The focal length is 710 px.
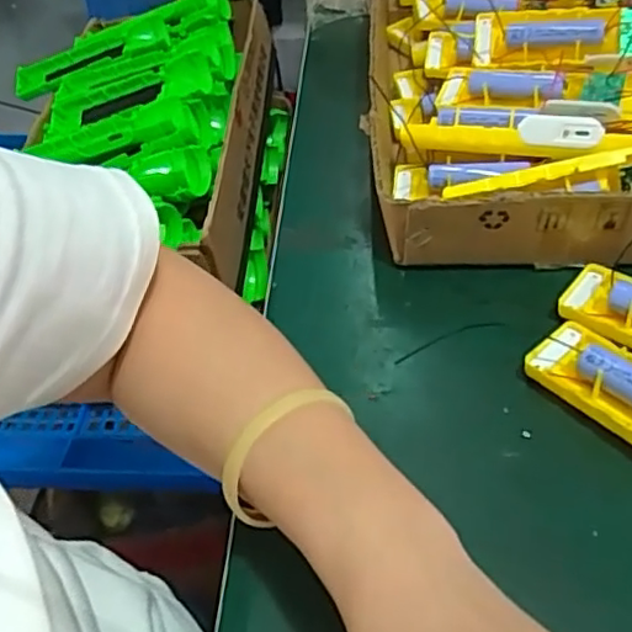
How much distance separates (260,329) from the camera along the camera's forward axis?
1.091 ft

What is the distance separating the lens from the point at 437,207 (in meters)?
0.405

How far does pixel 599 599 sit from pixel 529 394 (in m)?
0.101

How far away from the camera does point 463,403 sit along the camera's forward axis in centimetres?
38.3

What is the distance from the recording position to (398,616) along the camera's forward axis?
9.20 inches

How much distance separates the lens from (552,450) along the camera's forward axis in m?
0.366

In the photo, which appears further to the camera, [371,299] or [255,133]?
[255,133]

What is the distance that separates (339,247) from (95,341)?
0.214 metres

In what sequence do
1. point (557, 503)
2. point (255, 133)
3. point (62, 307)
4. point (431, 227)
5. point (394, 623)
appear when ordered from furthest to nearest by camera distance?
point (255, 133) → point (431, 227) → point (557, 503) → point (62, 307) → point (394, 623)

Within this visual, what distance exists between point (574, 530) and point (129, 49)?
0.585 metres

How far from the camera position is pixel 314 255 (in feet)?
1.533

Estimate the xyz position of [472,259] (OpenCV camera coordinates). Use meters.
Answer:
(0.098, -0.040, 0.442)

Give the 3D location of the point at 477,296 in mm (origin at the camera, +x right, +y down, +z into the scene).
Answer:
(98, -17, 436)

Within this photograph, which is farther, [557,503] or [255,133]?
[255,133]

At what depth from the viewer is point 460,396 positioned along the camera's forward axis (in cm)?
38.6

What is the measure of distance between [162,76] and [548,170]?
37.3 cm

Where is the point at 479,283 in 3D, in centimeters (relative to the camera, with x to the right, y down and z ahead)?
(10.2, -2.4, 44.3)

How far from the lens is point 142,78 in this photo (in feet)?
2.046

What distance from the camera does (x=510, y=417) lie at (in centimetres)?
37.7

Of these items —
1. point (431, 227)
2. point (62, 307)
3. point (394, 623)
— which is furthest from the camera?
point (431, 227)

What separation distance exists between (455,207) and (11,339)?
9.88 inches

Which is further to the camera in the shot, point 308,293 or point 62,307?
point 308,293

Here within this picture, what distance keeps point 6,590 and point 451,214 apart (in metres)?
0.291
